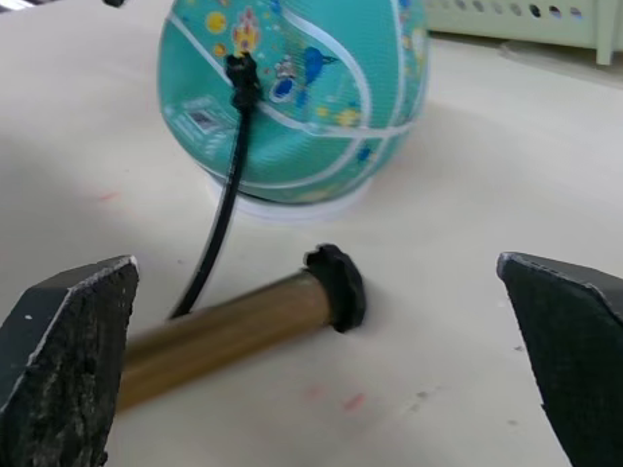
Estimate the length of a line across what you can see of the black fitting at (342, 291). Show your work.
Physical size ~ 4.4 cm
Edge pixels: (320, 245), (358, 325)
Size in pixels = sqrt((358 - 320)**2 + (325 - 245)**2) = 89 px
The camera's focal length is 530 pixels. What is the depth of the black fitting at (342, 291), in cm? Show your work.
Distance = focal length * physical size / size in pixels = 530 * 4.4 / 89 = 26.2 cm
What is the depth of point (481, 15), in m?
0.53
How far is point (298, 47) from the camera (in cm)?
28.3
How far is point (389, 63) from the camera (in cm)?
27.5
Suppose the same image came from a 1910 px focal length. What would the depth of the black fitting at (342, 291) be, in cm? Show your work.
Distance = focal length * physical size / size in pixels = 1910 * 4.4 / 89 = 94.4 cm
